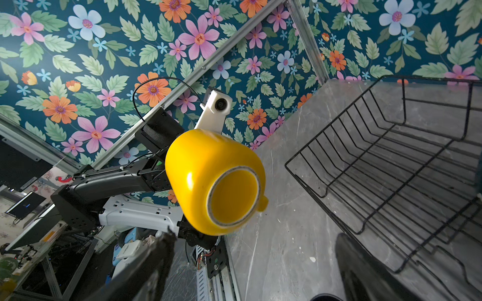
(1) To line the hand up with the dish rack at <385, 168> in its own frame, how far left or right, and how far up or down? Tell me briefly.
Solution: It's 31.4cm to the right and 13.6cm down.
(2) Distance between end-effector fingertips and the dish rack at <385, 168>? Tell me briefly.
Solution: The dish rack at <385, 168> lies roughly 43.2cm from the fingertips.
